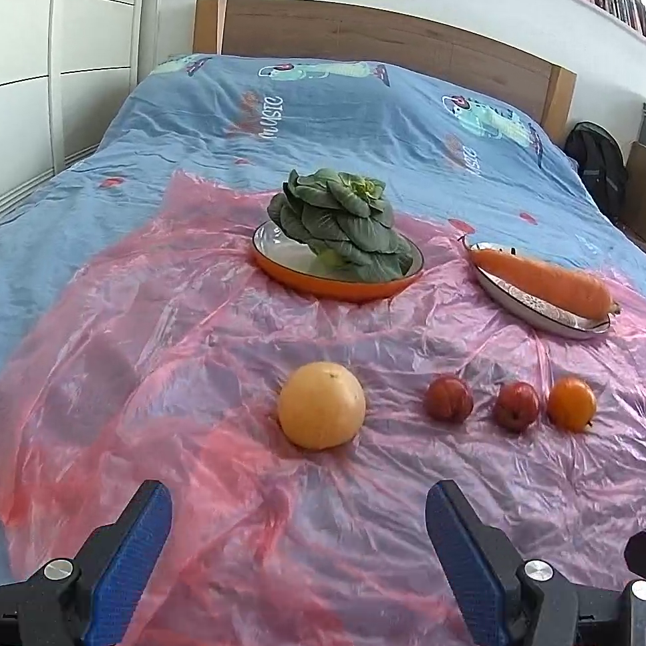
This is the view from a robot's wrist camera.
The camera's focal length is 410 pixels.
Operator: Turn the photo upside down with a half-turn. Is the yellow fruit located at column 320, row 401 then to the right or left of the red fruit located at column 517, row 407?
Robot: right
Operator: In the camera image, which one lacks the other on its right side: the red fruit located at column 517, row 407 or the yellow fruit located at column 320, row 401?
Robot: the red fruit
